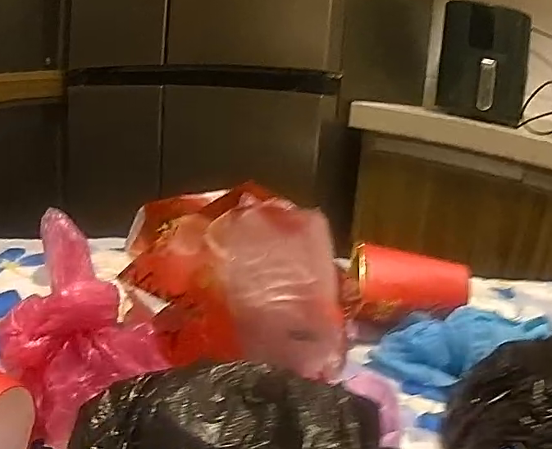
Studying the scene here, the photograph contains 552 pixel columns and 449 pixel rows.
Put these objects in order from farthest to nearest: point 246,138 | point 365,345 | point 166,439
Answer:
1. point 246,138
2. point 365,345
3. point 166,439

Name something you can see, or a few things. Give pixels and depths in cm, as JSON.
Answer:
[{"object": "pale pink bag", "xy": [282, 287], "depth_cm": 20.8}, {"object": "blue glove", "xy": [438, 345], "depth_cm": 30.0}, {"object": "red package", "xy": [192, 287], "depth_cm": 21.9}]

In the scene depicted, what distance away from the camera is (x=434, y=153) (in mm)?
909

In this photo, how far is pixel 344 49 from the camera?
0.890 metres

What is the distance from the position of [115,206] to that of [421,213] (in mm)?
690

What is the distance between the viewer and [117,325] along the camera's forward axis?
222mm

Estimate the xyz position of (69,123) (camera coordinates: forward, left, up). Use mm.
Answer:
(1197, 517, 271)

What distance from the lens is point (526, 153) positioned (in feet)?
2.657

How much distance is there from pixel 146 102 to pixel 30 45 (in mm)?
461

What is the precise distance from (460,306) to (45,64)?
1275 millimetres

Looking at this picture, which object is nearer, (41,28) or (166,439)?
(166,439)

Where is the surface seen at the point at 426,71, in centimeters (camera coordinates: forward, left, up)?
(137.3, -42.3, 45.2)

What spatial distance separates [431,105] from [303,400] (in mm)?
1361

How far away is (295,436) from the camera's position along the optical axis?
138mm

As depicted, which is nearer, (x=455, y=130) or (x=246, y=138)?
(x=455, y=130)

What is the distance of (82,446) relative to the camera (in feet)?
0.493

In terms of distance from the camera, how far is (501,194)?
33.87 inches

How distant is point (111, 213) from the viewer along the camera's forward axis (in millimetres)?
1171
